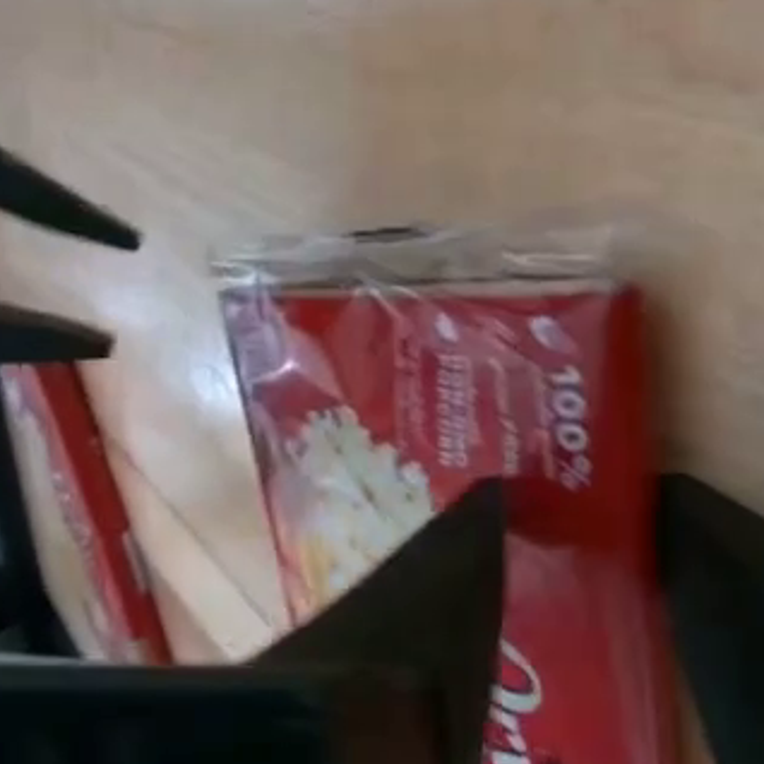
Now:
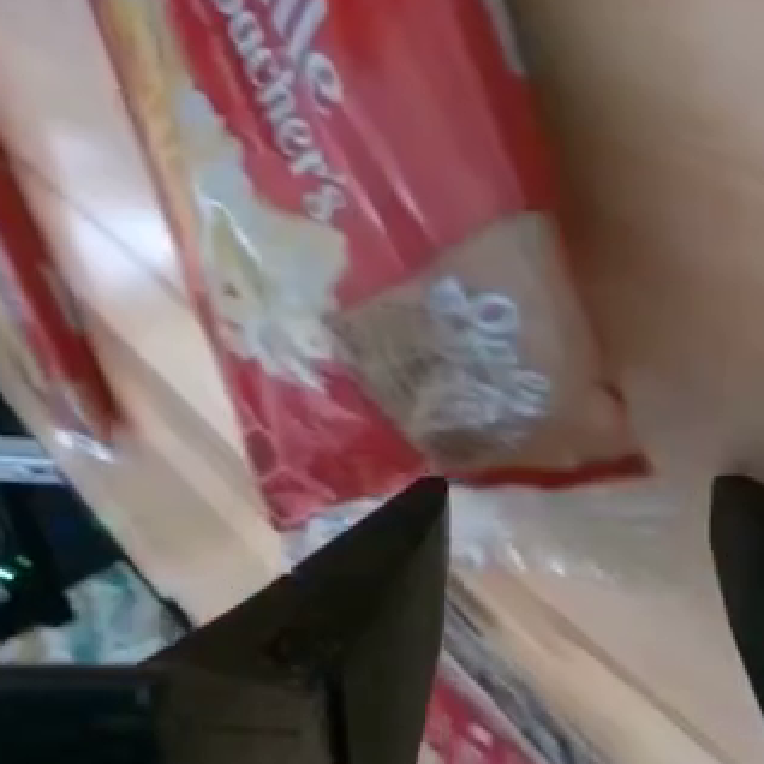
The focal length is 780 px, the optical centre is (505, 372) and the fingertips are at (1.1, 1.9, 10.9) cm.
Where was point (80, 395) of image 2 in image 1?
[141, 652]
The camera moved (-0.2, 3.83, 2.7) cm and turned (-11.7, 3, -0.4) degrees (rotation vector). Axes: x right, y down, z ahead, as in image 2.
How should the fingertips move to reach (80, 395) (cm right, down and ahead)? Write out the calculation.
In image 1: (141, 652)
Lens distortion: small
Without the rotation = (141, 652) rotated by (11.7, -3, 0.4) degrees = (108, 484)
Disparity in y = 484 - 395 = 89 px
Pixels from centre = 484 - 372 = 112 px
Depth = (focal length * move down - pixels from centre * move ahead) / disparity = (780 * 3.83 - 112 * 2.7) / 89 = (2987.4 - 302.4) / 89 = 2685 / 89 = 30.2 cm
Right of the camera = (x - centre x) * depth / focal length = (80 - 505) * 30.2 / 780 = -16.5 cm
Down from the camera = (y - centre y) * depth / focal length = (395 - 372) * 30.2 / 780 = 0.9 cm
From the fingertips = (right, down, depth) - fingertips = (-16.5, 0.9, 30.2) - (1.1, 1.9, 10.9) = (-17.6, -1.0, 19.3) cm
If I closed now, would that point be between the fingertips? no
